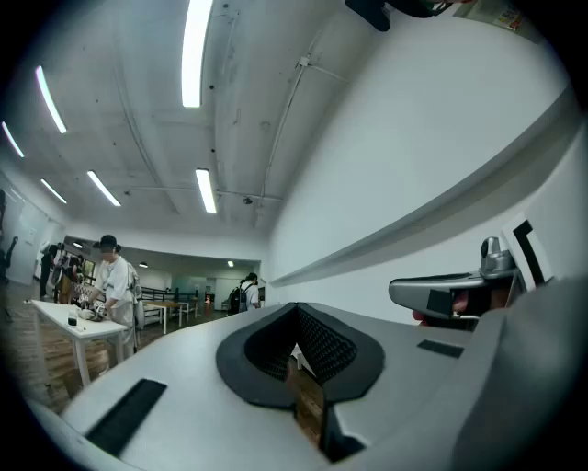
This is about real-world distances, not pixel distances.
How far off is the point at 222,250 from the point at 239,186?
1.86 meters

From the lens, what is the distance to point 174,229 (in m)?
3.19

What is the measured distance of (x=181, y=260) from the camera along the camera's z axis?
468.9 cm

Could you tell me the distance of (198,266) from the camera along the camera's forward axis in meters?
4.81

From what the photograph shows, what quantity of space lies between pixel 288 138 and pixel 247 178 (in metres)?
1.17

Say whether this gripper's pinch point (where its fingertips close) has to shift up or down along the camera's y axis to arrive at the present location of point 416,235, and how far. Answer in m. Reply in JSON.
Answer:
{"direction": "up", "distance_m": 0.048}

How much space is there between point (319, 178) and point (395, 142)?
889 millimetres

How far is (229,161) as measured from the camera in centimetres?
213.1

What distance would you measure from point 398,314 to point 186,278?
638.5cm

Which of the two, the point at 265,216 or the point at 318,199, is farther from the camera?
the point at 265,216

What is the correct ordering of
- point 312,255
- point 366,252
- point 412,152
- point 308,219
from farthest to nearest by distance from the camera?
point 308,219
point 312,255
point 366,252
point 412,152

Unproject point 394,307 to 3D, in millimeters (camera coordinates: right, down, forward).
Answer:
(592, 438, 676)

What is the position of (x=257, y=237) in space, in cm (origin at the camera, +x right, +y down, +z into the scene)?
(-113.1, 8.5, 403.2)

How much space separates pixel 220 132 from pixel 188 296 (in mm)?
5615

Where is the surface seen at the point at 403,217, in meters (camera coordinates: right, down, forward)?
(0.526, -0.085, 0.577)

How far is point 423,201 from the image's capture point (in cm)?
47.4

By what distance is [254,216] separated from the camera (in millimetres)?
3696

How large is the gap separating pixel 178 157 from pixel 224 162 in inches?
39.22

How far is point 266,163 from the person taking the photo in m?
2.24

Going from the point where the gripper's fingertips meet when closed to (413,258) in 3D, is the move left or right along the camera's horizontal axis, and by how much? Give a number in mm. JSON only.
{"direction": "right", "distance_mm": 641}

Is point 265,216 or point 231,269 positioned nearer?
point 265,216

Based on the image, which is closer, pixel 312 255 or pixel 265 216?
pixel 312 255

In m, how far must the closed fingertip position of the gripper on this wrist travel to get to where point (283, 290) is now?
2.88

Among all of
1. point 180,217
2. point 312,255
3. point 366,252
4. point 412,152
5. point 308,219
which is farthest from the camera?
point 180,217

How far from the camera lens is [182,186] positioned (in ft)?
8.46

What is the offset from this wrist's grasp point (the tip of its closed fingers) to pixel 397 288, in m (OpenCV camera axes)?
(0.102, 0.005, 0.016)

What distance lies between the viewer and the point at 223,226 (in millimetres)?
3771
